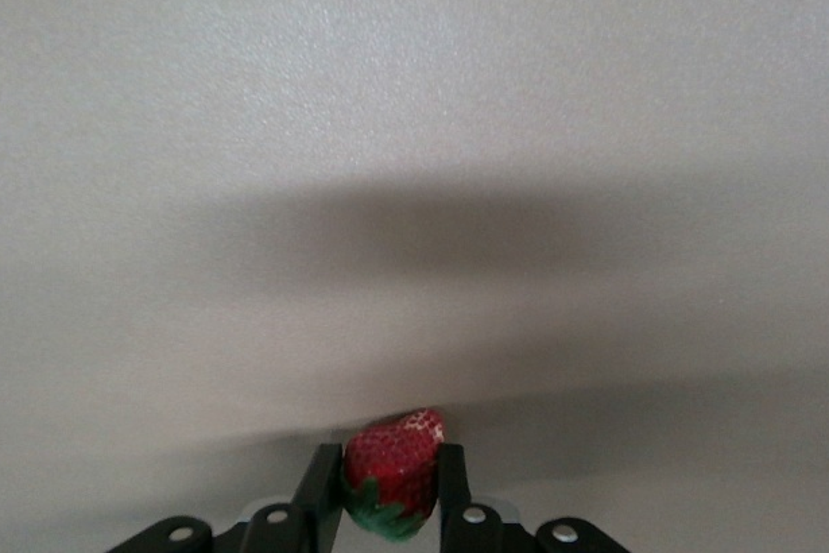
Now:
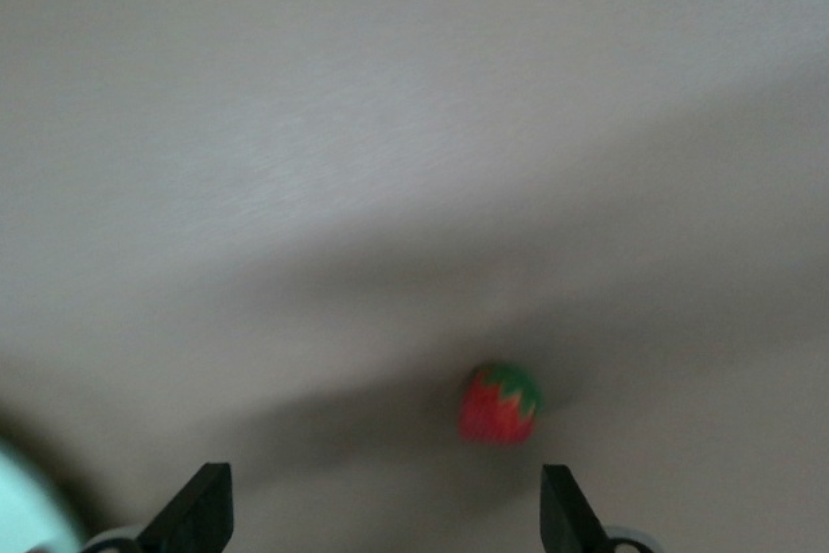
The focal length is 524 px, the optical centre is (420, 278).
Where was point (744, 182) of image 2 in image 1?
out of view
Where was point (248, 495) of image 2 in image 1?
out of view
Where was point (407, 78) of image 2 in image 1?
out of view
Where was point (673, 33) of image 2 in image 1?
out of view
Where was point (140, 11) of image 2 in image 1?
out of view
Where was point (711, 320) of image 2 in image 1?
[565, 204]
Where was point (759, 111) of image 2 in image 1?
out of view
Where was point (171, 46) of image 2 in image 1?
out of view
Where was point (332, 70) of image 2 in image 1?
out of view
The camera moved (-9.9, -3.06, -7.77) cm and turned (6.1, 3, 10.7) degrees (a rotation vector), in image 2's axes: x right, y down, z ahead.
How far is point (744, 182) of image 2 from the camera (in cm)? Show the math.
Same point in image 1: out of view, so can't triangulate
Estimated depth ≈ 22.5 cm
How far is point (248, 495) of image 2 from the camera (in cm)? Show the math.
Same point in image 1: out of view, so can't triangulate
Estimated depth ≈ 22.1 cm
